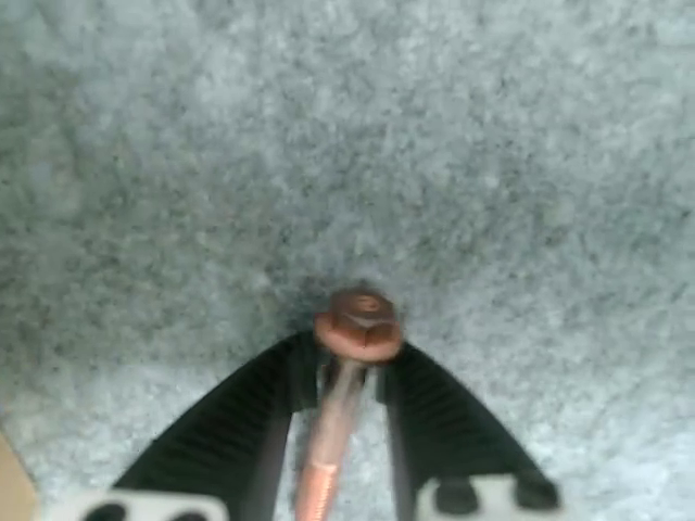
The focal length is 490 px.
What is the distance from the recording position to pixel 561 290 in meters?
0.125

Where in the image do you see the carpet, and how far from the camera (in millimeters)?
[520,141], 108 millimeters

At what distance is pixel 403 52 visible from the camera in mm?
97

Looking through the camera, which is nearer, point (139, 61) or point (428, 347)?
point (139, 61)

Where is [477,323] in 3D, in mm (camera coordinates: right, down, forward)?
(34, 16, 126)

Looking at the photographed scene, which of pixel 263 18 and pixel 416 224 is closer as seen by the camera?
pixel 263 18

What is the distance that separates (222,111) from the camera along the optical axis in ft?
0.317

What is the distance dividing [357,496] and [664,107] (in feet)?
0.421

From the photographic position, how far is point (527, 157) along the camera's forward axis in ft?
0.359

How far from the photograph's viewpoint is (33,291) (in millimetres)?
106

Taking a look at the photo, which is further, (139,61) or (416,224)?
(416,224)

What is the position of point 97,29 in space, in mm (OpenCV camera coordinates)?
(-45, -42, 88)

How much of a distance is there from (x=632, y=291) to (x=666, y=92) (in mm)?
50

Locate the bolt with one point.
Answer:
[358,323]

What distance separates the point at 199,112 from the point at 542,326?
0.098 meters

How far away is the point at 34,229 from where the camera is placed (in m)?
0.101

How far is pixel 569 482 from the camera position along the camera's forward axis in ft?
0.508

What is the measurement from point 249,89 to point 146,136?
2.2 centimetres

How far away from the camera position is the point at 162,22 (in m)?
0.089
